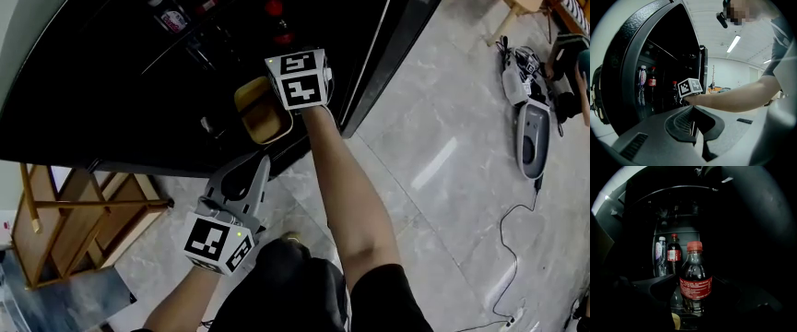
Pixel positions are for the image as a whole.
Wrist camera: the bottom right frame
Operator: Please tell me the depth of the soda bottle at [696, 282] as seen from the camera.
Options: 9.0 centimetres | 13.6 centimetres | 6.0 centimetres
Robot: 6.0 centimetres
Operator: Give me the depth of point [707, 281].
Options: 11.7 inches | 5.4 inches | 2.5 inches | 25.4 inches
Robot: 2.5 inches
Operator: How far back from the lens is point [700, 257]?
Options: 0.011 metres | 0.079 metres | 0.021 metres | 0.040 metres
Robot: 0.079 metres
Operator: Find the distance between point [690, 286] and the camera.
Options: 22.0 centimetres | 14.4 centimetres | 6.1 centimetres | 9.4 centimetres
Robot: 6.1 centimetres
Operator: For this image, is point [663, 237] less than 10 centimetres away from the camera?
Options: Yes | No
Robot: No
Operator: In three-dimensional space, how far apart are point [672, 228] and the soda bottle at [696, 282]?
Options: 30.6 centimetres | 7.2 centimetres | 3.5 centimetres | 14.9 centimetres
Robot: 30.6 centimetres
